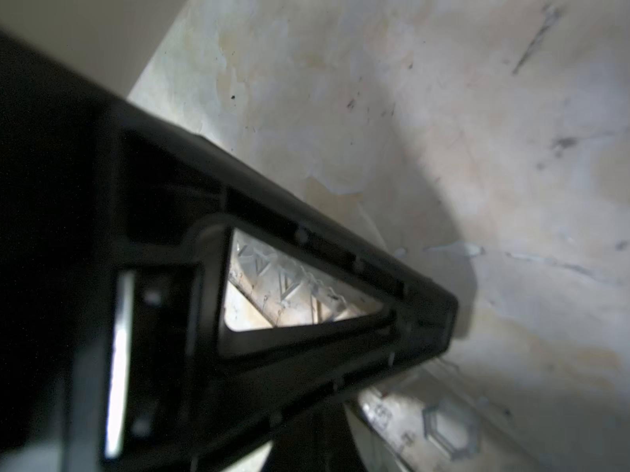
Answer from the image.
Between the spot at (318, 89) and the spot at (237, 99), the one lying at greater depth is the spot at (237, 99).
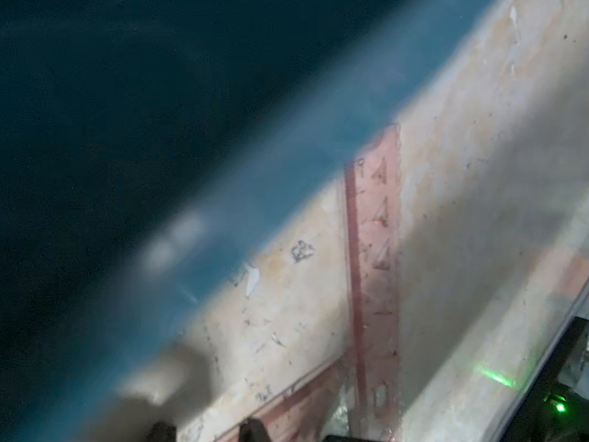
Between the spot at (146, 353) and the spot at (571, 48), the one lying at greater depth is the spot at (571, 48).
